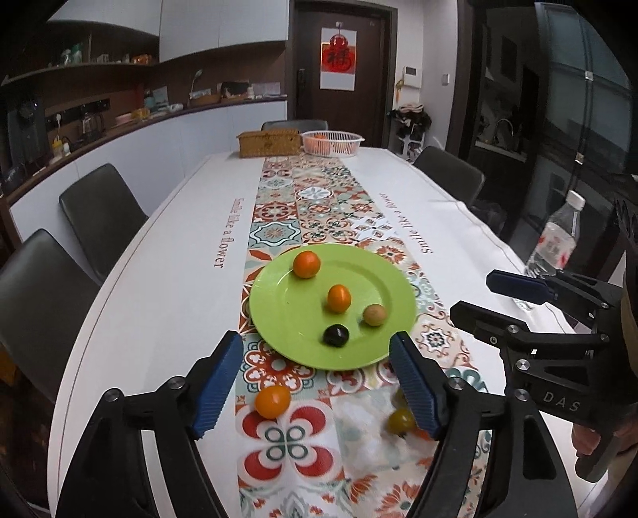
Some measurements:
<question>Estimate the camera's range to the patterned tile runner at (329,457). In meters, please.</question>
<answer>It's about 0.184 meters away.</answer>
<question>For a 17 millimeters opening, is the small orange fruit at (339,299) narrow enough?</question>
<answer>No</answer>
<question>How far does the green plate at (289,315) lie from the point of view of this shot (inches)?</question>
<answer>Looks like 12.2 inches.</answer>
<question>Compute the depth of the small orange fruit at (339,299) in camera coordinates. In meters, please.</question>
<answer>Looks like 0.306 meters.</answer>
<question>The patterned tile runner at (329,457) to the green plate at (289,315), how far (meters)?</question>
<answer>About 0.181 meters apart.</answer>
